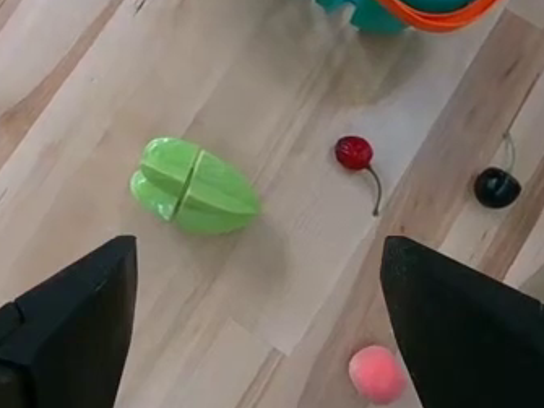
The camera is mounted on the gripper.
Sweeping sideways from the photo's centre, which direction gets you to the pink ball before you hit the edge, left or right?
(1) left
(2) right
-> (2)
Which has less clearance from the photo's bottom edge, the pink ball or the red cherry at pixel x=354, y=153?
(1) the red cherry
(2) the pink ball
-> (2)
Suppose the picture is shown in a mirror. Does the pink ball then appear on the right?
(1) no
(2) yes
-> (1)
